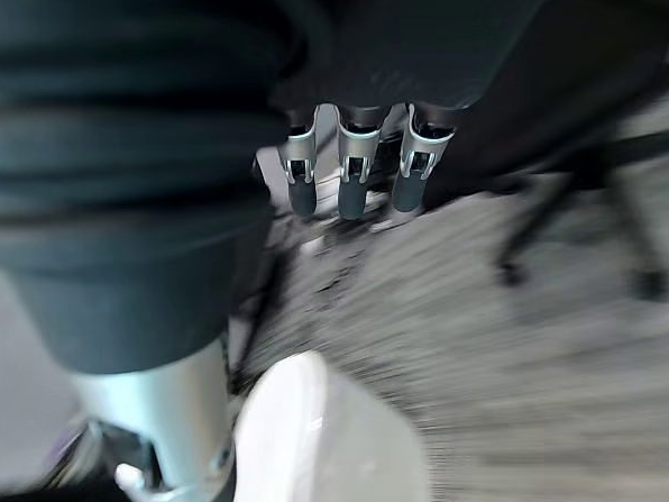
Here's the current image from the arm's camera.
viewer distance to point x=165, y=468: 12.4 cm
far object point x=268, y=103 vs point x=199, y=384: point x=199, y=384
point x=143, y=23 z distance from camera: 4.5 cm
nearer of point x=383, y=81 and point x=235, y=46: point x=235, y=46
